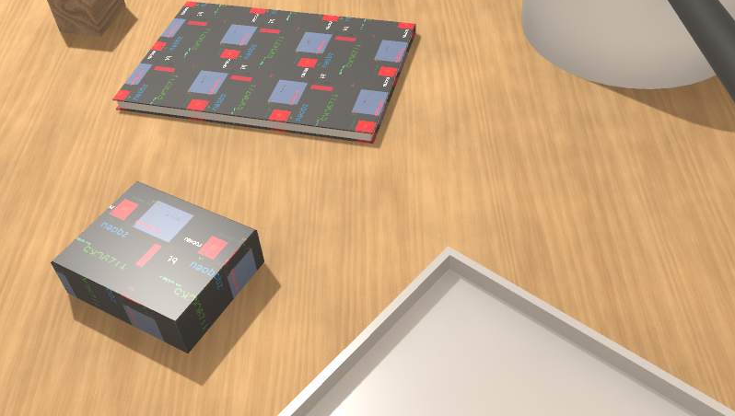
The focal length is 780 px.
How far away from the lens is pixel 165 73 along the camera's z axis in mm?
570

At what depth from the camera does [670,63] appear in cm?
52.3

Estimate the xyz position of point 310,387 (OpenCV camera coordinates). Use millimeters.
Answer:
(-27, 86, 377)

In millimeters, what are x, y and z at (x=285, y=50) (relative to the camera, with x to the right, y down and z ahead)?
(-61, -117, 581)

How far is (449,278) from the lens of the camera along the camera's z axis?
432mm

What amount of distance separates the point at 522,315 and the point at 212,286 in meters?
0.164

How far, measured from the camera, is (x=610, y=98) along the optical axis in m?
0.535

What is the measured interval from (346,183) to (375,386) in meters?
0.149

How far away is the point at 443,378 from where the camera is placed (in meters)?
0.389

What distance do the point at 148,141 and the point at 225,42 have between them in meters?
0.108

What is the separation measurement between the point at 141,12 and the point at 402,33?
22.3 cm

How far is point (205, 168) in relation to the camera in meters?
0.510

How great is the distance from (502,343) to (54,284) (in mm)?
255

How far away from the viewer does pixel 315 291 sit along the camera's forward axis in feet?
1.428

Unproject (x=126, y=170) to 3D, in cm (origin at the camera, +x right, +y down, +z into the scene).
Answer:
(-15.8, -2.4, 51.4)

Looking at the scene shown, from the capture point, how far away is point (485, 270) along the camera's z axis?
0.419 meters

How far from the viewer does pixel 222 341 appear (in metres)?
0.416

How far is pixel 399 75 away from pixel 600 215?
0.185 meters
